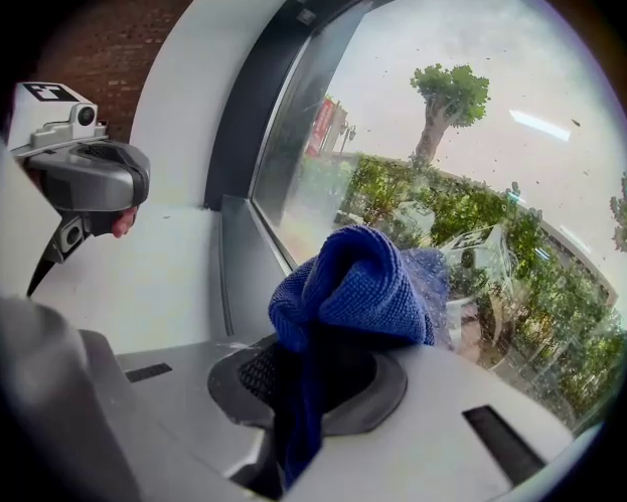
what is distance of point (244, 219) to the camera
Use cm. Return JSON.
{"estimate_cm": 30.0}

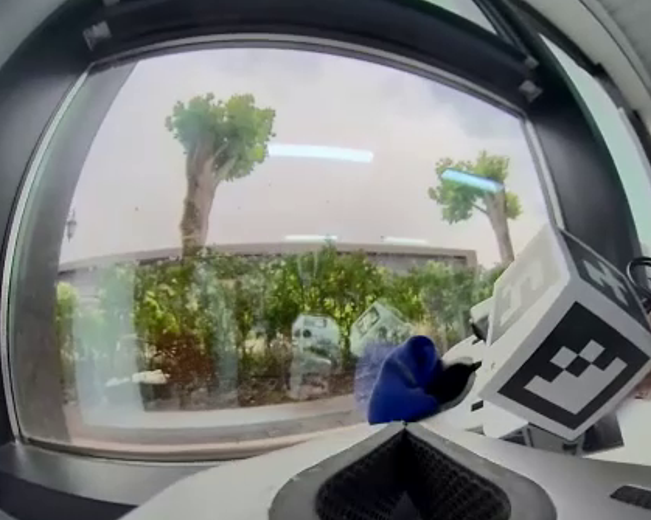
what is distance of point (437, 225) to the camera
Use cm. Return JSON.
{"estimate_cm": 30.2}

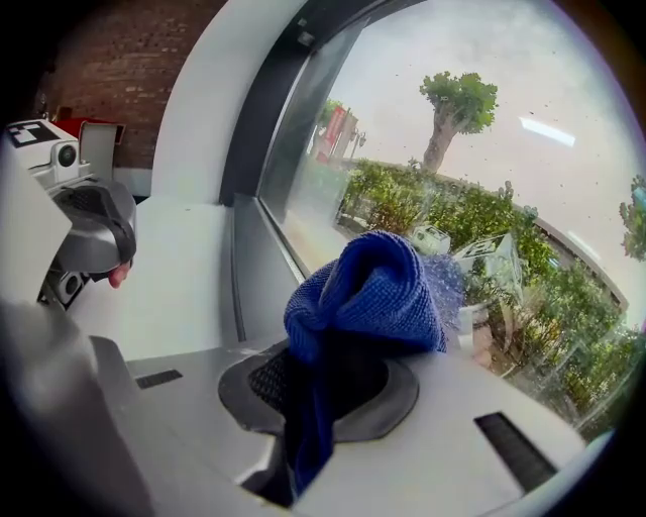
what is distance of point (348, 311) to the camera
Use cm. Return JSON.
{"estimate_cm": 6.6}

